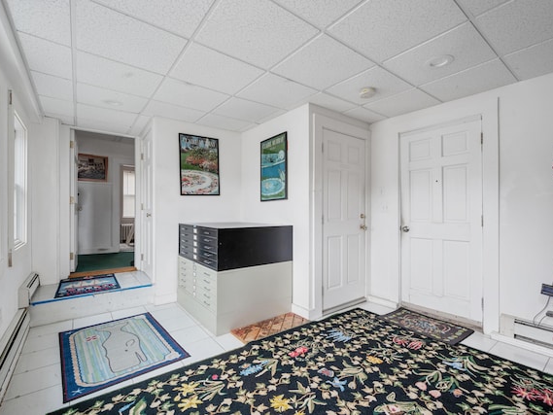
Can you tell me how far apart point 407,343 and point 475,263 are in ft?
3.78

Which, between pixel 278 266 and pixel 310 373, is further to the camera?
pixel 278 266

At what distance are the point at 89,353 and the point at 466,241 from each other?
381cm

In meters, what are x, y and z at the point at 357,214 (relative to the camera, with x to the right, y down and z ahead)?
(1.07, 0.09, 3.72)

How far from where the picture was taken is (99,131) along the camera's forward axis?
175 inches

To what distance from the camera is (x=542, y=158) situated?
244cm

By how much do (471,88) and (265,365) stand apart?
3.18m

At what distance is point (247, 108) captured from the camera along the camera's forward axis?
3410 mm

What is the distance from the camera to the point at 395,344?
2.57m

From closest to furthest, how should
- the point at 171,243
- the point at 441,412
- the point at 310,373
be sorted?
1. the point at 441,412
2. the point at 310,373
3. the point at 171,243

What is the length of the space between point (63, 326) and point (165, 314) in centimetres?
100

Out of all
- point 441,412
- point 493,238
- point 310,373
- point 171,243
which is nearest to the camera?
point 441,412

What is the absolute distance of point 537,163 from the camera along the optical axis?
247 cm

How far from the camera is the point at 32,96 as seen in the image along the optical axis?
304 centimetres

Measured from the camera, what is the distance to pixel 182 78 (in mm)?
2641

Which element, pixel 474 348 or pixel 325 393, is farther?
pixel 474 348

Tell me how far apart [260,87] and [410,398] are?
283 centimetres

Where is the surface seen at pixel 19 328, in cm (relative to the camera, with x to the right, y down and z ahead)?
(-230, 108, 265)

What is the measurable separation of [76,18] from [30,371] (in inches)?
101

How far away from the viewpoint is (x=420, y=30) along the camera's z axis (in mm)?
1875

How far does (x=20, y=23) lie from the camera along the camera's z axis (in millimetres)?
1884

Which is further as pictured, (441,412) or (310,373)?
(310,373)

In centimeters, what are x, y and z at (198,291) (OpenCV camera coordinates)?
(-87, 94, 324)
